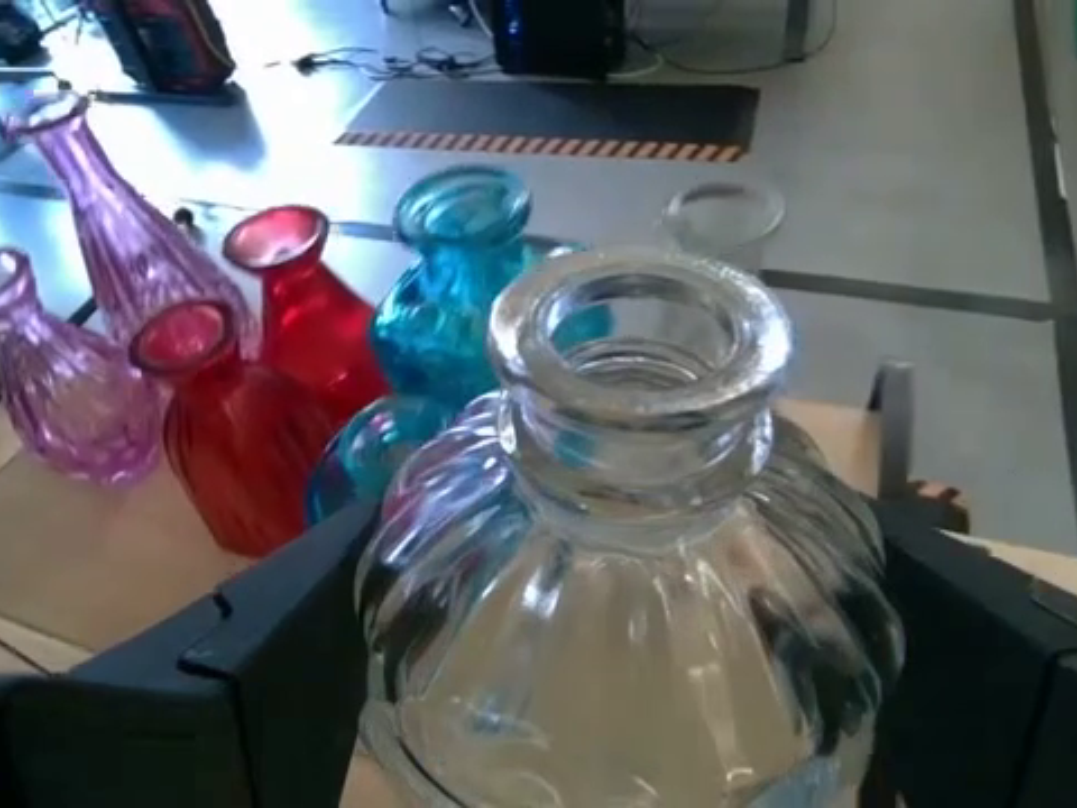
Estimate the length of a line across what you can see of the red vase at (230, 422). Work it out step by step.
Physical span ≈ 5.5 cm
Opposite edges: (169, 459), (294, 384)
Apparent span = sqrt((294 - 169)^2 + (459 - 384)^2) = 146 px
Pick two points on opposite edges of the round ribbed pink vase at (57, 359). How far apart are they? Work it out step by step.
Physical span ≈ 4.8 cm
Opposite edges: (4, 406), (89, 333)
Apparent span = sqrt((89 - 4)^2 + (406 - 333)^2) = 112 px
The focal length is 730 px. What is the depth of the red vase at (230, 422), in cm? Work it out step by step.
Depth = focal length * physical span / apparent span = 730 * 5.5 / 146 = 27.5 cm
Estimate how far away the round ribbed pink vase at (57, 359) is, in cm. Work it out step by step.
Depth = focal length * physical span / apparent span = 730 * 4.8 / 112 = 31.3 cm
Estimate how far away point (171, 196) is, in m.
2.537
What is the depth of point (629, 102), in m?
2.599
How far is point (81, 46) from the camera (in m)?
3.386
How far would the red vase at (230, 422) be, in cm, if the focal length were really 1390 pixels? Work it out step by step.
Depth = focal length * physical span / apparent span = 1390 * 5.5 / 146 = 52.4 cm
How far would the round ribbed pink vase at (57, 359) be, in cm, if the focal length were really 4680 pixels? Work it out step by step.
Depth = focal length * physical span / apparent span = 4680 * 4.8 / 112 = 200.6 cm
